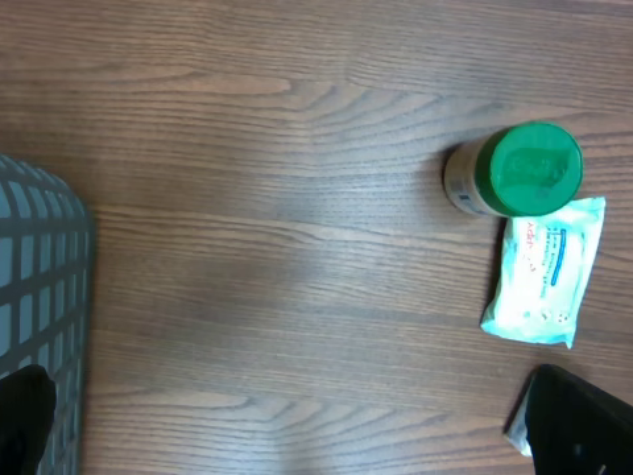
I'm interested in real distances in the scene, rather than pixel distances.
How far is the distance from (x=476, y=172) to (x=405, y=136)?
8.3 centimetres

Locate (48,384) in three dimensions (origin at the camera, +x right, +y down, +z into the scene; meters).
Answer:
(-0.057, 0.031, 0.086)

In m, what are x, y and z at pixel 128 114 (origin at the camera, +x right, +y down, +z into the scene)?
(-0.164, -0.108, 0.360)

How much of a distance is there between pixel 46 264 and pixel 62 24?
230 mm

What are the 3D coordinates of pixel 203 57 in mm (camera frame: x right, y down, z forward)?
(-98, -156, 363)

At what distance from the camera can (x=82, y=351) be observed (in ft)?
1.14

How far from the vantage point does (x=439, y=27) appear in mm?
380

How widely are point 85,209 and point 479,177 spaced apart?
0.31m

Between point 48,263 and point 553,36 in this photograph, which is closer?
point 48,263

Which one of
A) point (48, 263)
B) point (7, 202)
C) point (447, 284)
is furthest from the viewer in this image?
point (447, 284)

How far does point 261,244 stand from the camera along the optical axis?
378mm

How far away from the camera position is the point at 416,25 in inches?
14.89

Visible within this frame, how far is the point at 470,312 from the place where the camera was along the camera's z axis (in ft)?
1.31

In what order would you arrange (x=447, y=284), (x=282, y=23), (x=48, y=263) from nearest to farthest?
(x=48, y=263), (x=282, y=23), (x=447, y=284)

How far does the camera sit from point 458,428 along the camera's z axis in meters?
0.41

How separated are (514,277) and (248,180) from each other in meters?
0.24

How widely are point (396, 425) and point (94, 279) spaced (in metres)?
0.31

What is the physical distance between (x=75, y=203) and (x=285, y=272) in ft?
0.59

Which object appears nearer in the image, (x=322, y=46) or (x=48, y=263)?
(x=48, y=263)

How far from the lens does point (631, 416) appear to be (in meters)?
0.07

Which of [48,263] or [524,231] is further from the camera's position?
[524,231]

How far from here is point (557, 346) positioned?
1.341 feet

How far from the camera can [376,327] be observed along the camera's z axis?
1.289 ft
